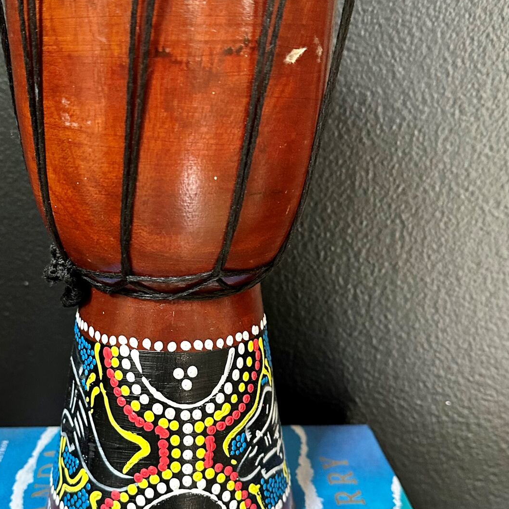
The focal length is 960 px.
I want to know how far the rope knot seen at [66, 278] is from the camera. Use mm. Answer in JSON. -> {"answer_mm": 405}
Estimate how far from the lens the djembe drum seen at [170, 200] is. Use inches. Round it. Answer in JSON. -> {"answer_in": 14}
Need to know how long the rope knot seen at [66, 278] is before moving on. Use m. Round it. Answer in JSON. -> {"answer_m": 0.03}
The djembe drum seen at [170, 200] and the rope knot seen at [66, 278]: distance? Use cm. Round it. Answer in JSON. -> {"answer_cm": 7}
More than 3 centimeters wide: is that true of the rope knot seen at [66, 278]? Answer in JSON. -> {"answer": false}
